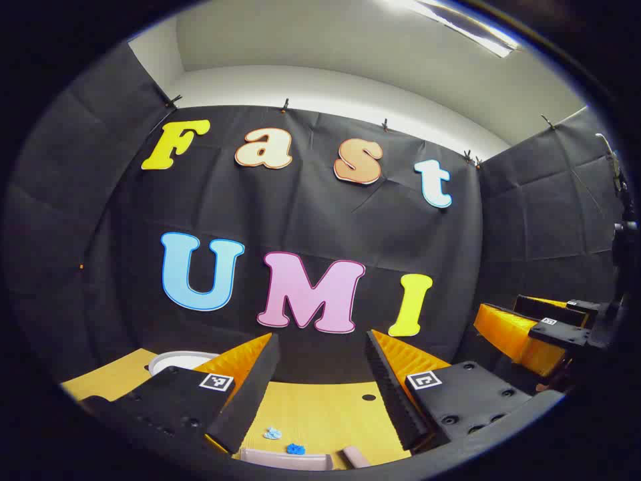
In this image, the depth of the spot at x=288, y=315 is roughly 710 millimeters.
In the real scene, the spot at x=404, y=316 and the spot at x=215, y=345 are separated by 768 millimeters, point to point.
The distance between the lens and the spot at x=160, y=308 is 639 millimeters.
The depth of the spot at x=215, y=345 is 648 millimeters.
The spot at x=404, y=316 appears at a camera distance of 771 millimeters.
